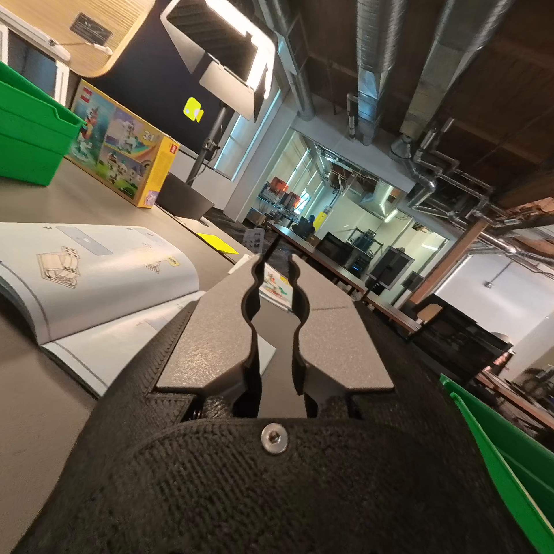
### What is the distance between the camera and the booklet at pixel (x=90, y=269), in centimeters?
~19.1 cm

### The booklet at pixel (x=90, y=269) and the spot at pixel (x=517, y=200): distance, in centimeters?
~518.4 cm

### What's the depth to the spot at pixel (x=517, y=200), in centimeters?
~352.3 cm

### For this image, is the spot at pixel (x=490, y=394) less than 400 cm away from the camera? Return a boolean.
True

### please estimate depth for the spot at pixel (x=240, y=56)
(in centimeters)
~47.4 cm

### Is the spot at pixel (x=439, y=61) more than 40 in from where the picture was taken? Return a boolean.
True

